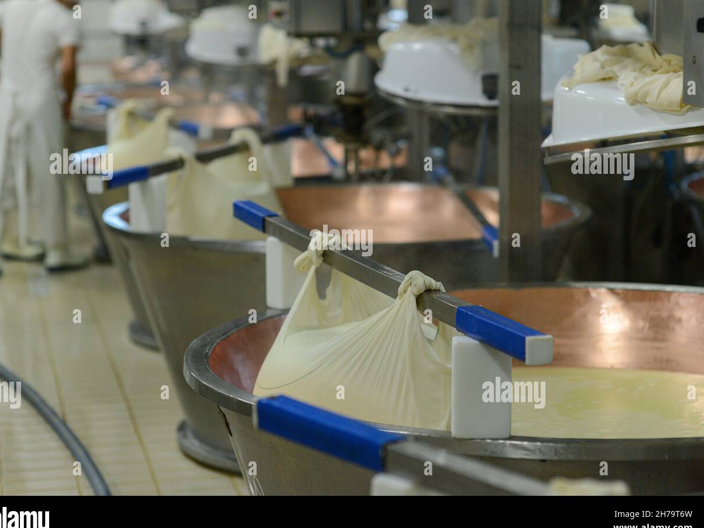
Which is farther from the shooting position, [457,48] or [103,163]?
[103,163]

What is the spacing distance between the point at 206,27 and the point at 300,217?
2100 mm

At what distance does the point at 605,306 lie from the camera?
8.21ft

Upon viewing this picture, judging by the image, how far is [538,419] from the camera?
7.04ft

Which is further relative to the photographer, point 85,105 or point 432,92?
point 85,105

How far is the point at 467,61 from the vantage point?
3050mm

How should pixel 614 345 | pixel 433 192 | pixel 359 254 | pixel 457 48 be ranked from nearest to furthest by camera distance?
1. pixel 359 254
2. pixel 614 345
3. pixel 457 48
4. pixel 433 192

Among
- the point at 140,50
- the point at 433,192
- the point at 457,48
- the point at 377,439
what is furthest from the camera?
the point at 140,50

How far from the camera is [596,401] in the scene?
7.42ft

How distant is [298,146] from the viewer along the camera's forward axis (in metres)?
5.73

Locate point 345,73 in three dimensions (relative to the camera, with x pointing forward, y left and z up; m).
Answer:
(4.09, 0.02, 0.72)

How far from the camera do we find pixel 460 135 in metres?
4.98

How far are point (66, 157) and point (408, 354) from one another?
422 cm

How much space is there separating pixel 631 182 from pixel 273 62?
5.93ft

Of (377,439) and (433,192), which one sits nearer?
(377,439)

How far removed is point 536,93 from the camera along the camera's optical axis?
2.82 m

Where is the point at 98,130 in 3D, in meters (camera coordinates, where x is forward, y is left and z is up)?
(5.80, 1.37, 0.72)

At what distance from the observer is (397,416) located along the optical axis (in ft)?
6.31

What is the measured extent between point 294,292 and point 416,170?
8.15 feet

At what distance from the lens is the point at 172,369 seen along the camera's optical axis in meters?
3.52

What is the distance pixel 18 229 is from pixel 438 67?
12.4 feet

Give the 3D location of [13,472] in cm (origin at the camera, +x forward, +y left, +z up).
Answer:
(320, 101, -62)

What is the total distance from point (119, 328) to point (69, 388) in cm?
81
